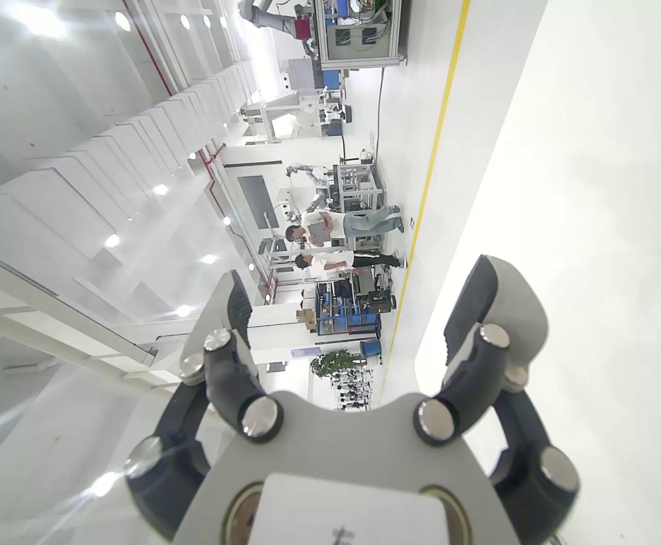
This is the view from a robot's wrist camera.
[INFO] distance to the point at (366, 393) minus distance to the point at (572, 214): 6.0m
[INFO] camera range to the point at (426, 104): 2.2m
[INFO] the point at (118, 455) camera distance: 3.6m
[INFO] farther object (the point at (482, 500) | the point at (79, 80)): The point at (79, 80)
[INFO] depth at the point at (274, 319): 5.9m
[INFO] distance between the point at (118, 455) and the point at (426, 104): 6.5m
